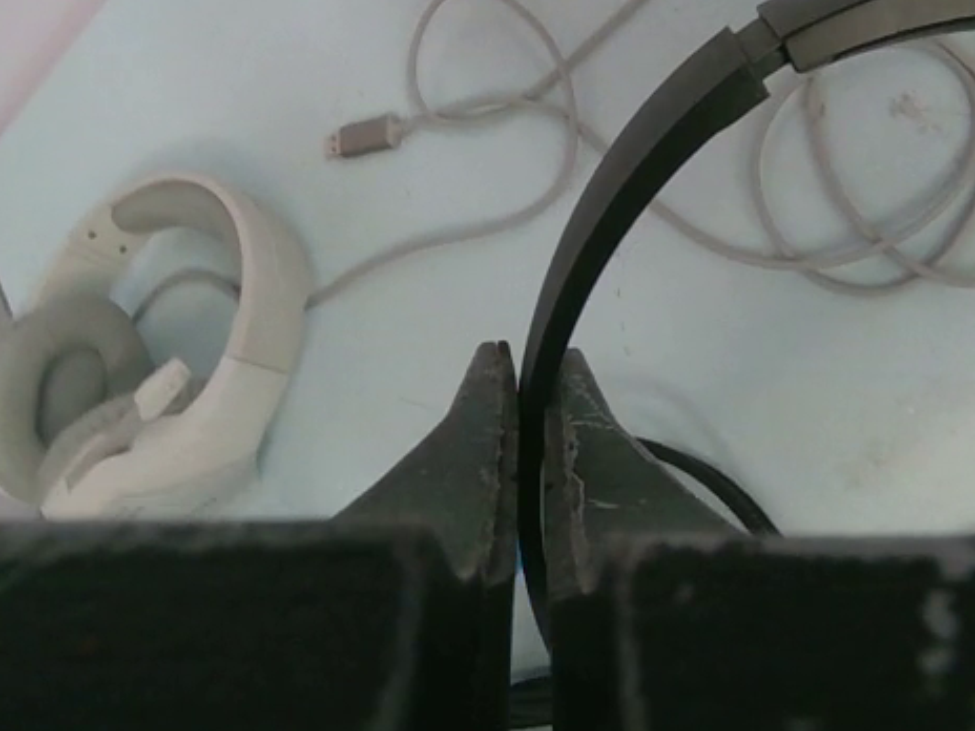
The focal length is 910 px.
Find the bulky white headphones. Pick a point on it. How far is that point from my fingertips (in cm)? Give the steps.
Where the fingertips would meet: pixel (536, 363), depth ≈ 14.9 cm
Bulky white headphones: pixel (95, 437), depth ≈ 42.8 cm
Ahead = object depth - fingertip depth = 42.8 - 14.9 = 27.9 cm
Right of the fingertips ≈ -21.5 cm
Down from the fingertips ≈ 6.9 cm
Straight-line distance = sqrt(ahead^2 + right^2 + down^2) = sqrt(27.9^2 + (-21.5)^2 + 6.9^2) = 35.9 cm
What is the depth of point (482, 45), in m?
0.47
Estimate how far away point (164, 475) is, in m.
0.43
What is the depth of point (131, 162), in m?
0.58
